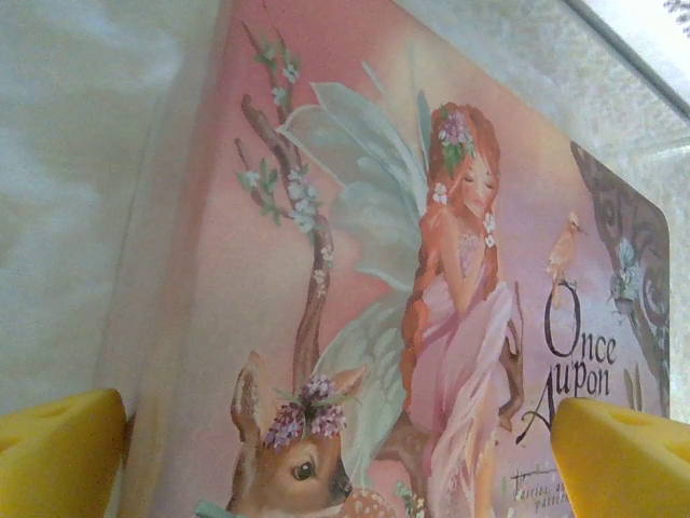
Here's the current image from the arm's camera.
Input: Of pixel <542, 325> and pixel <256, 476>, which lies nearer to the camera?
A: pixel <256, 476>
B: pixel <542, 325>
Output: A: pixel <256, 476>
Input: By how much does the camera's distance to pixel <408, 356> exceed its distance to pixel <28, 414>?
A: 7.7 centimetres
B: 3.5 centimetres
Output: B: 3.5 centimetres
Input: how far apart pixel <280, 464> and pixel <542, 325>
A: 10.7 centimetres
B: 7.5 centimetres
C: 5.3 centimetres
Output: A: 10.7 centimetres
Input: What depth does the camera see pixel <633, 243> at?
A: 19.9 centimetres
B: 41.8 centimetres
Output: A: 19.9 centimetres
